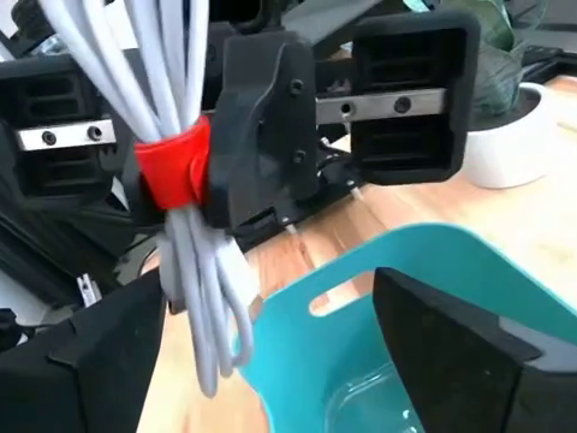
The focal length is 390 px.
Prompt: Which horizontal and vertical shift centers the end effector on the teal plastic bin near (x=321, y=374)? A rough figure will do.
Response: 0.06 meters right, 0.19 meters down.

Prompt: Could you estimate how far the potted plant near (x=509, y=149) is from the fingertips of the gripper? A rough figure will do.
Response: Roughly 0.40 meters.

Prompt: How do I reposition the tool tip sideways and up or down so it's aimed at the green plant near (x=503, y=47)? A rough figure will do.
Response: 0.23 meters right, 0.08 meters up.

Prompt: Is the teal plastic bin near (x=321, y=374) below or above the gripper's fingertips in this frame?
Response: Below.

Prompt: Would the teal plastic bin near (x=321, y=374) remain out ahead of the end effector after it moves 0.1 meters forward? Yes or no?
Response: Yes.

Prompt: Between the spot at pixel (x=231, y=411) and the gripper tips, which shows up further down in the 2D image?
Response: The spot at pixel (x=231, y=411).

